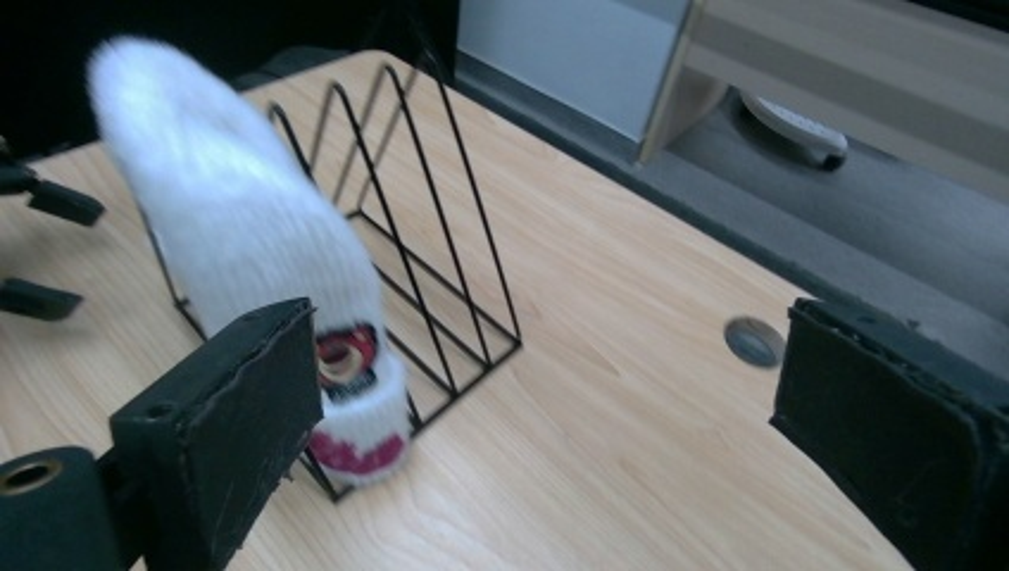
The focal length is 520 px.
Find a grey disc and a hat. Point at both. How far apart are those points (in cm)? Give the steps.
Grey disc: pixel (753, 343), depth: about 39.7 cm
Hat: pixel (239, 224), depth: about 17.9 cm
Gap in the image plane: about 29.2 cm
Depth gap = 39.7 - 17.9 = 21.8 cm
Straight-line distance = sqrt(gap in the image plane^2 + depth gap^2) = sqrt(29.2^2 + 21.8^2) = 36.4 cm
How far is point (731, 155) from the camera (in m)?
1.654
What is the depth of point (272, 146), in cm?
20.6
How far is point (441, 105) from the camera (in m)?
0.573
